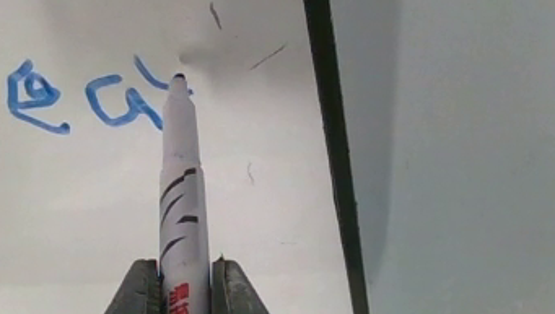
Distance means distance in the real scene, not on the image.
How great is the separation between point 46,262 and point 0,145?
0.07 m

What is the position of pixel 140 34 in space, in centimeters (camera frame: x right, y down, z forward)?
(-3.5, -3.1, 17.8)

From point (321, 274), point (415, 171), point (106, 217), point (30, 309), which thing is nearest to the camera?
point (106, 217)

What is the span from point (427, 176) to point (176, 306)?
0.23 meters

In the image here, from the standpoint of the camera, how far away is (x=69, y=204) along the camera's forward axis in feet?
0.77

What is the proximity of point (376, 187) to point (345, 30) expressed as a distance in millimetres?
73

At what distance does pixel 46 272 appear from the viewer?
26.8 cm

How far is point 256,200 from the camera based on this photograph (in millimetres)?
230

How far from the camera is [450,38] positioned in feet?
1.05

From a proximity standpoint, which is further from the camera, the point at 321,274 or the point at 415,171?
the point at 415,171

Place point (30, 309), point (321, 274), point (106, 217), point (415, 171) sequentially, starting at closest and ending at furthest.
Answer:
point (106, 217), point (321, 274), point (30, 309), point (415, 171)

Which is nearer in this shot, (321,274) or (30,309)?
(321,274)

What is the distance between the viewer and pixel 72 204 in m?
0.23

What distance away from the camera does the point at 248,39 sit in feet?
0.59

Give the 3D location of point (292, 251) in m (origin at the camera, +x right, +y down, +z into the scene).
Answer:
(0.004, 0.034, 0.250)

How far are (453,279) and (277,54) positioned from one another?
17.3cm

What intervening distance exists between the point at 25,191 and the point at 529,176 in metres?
0.21

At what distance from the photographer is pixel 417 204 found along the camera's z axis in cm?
31.9

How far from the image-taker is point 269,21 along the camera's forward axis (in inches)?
6.91

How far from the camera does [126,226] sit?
0.797ft

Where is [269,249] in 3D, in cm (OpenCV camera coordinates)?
(-0.4, 3.3, 24.9)

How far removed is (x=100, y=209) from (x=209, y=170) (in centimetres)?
4.5
